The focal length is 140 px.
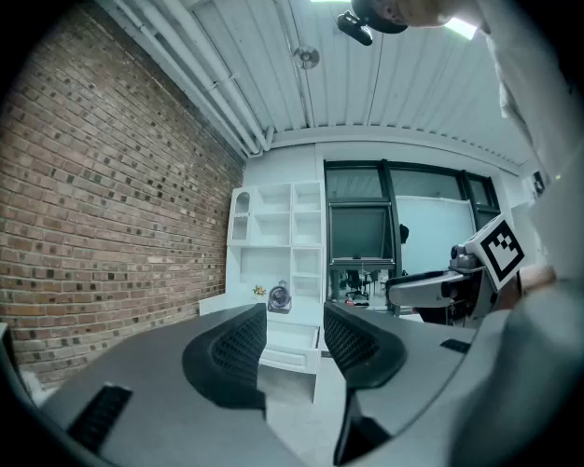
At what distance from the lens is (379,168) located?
1.874 meters

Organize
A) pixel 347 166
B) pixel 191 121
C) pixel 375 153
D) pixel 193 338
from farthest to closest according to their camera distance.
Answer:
1. pixel 347 166
2. pixel 375 153
3. pixel 191 121
4. pixel 193 338

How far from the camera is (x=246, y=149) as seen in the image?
1.685 meters

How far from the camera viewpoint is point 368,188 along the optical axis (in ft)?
6.252

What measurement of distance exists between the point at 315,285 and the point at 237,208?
1196 millimetres

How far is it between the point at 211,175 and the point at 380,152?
2.204 metres

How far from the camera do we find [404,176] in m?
1.734

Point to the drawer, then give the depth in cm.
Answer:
(289, 352), 58.4 cm

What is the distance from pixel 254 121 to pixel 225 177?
726 mm

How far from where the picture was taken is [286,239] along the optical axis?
5.108 ft

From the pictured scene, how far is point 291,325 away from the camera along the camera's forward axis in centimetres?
85.9

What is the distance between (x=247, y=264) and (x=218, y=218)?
0.638 m

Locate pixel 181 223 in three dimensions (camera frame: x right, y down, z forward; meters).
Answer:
(-0.927, -0.086, 1.013)

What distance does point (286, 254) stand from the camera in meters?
1.583

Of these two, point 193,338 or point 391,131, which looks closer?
point 193,338

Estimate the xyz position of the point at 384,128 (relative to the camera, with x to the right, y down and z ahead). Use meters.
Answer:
(1.282, -1.461, 1.477)

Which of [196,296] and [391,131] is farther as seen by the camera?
[391,131]

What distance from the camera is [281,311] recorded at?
0.960m
